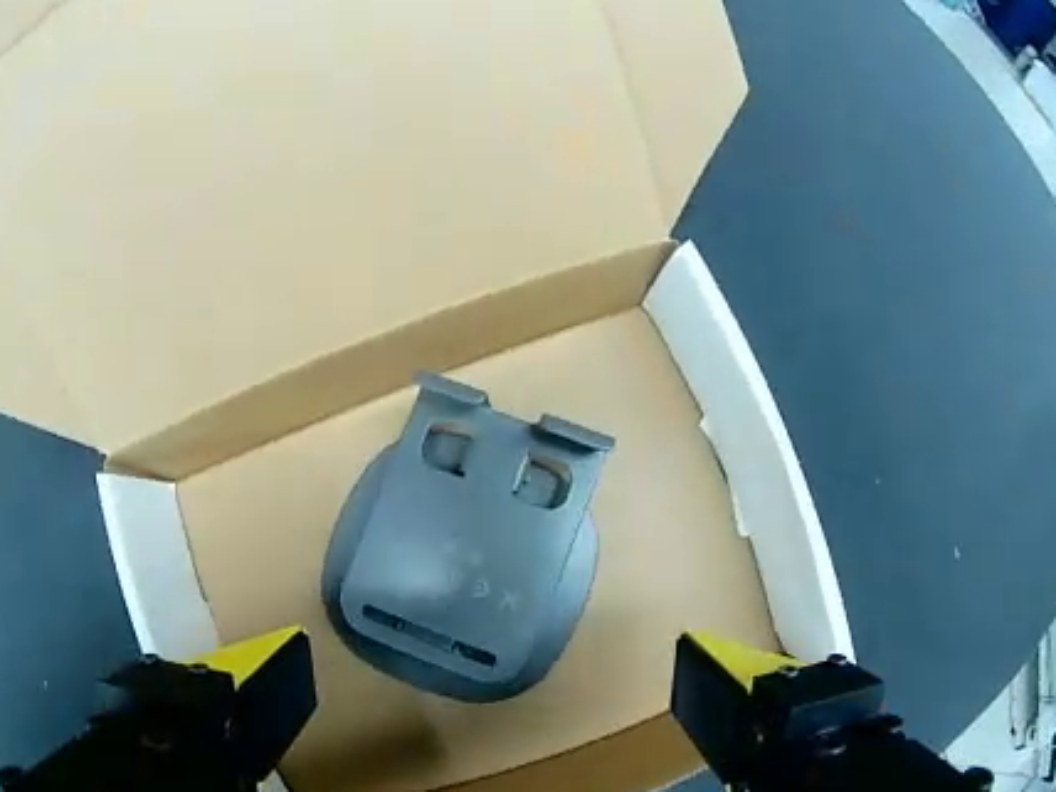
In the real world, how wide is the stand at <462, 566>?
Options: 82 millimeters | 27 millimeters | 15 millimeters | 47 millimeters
82 millimeters
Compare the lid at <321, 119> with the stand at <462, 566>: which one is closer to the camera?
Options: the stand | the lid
the lid
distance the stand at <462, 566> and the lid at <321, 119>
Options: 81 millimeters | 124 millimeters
124 millimeters
